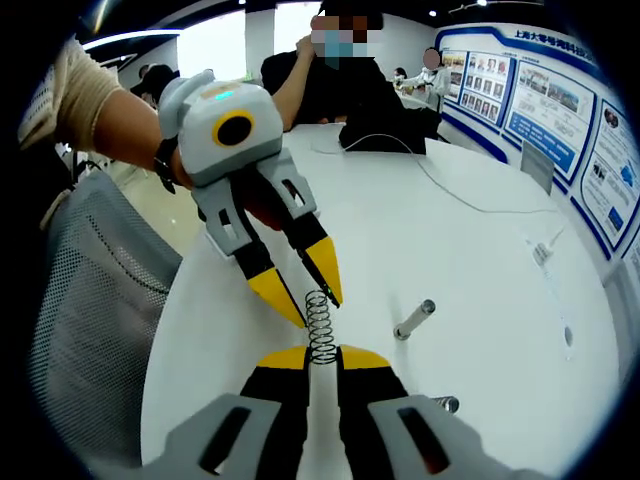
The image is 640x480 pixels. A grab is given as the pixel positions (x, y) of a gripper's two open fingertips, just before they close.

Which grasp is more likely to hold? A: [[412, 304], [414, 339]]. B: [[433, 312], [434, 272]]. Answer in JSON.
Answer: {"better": "A", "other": "misses"}

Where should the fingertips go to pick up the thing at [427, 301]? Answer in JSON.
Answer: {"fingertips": [[395, 319], [429, 321]]}

